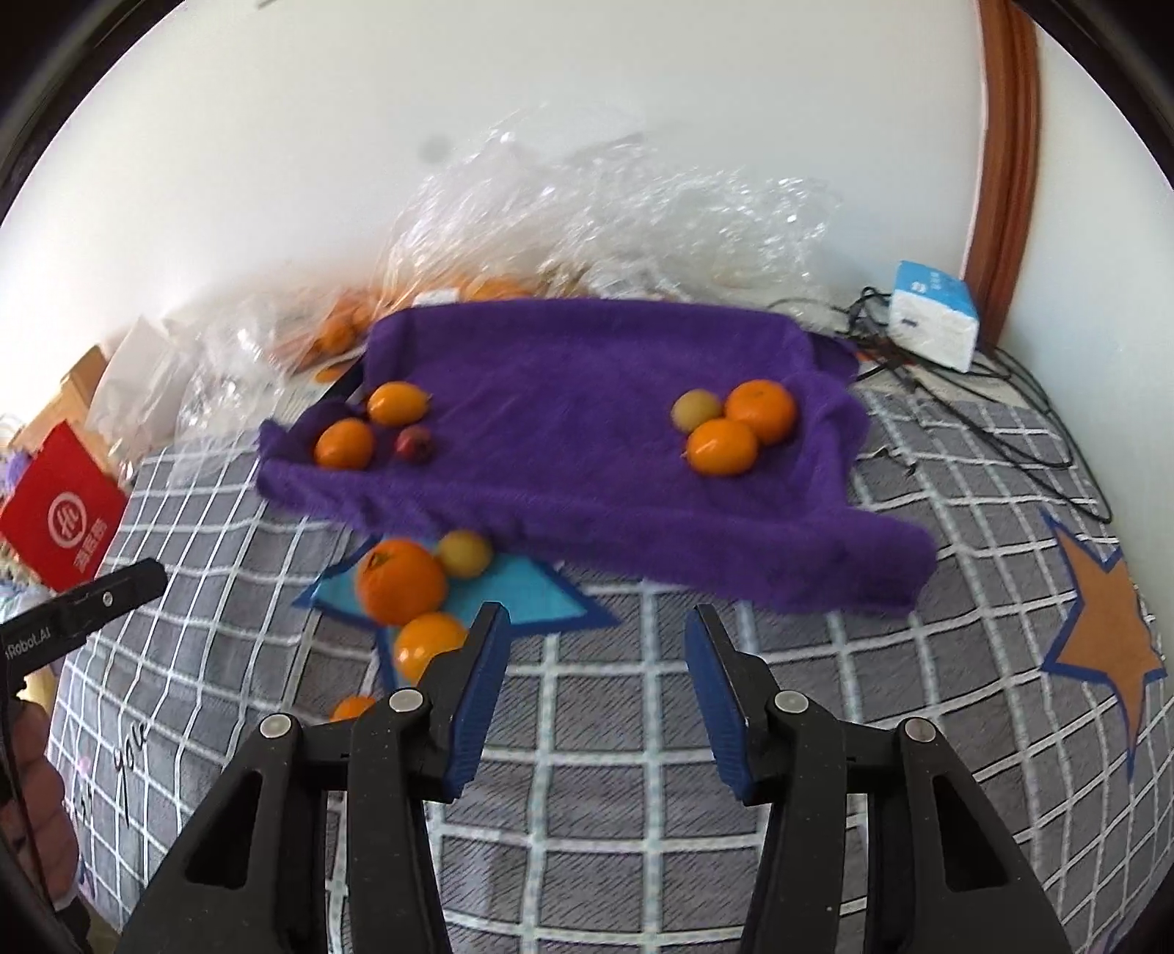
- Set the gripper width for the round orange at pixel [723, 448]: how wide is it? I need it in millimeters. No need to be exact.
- Somewhere near 38 mm.
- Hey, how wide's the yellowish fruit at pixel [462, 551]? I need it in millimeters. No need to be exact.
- Something like 24 mm.
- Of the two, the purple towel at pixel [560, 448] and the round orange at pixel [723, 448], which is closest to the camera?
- The round orange is closest.
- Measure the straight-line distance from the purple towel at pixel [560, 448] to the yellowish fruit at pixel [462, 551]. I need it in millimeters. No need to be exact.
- I get 89 mm.
